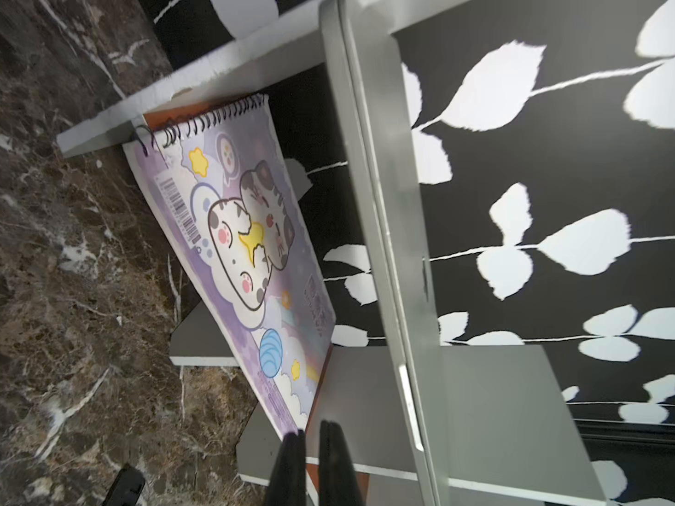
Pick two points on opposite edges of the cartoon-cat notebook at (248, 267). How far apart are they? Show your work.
Actual size ~ 28.0 cm
Endpoints: (193, 117), (306, 422)
Apparent size = sqrt((306 - 193)**2 + (422 - 117)**2) = 325 px
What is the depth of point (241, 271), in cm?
25.1
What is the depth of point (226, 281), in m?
0.232
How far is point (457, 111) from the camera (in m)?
0.375
